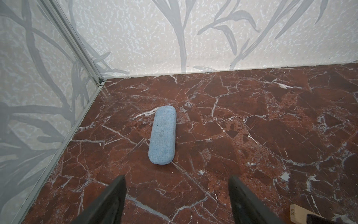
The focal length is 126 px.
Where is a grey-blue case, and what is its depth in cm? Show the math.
Location: (163, 135)
Edge pixels: (160, 164), (164, 105)
Size in pixels = √((164 − 160)² + (164 − 105)²) = 59 px
Actual size ≈ 15.4 cm
Distance = focal length × actual size ÷ size in pixels = 126 × 15.4 ÷ 59 = 32.9 cm
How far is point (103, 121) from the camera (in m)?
0.399
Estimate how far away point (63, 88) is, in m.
0.435
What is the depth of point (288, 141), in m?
0.308
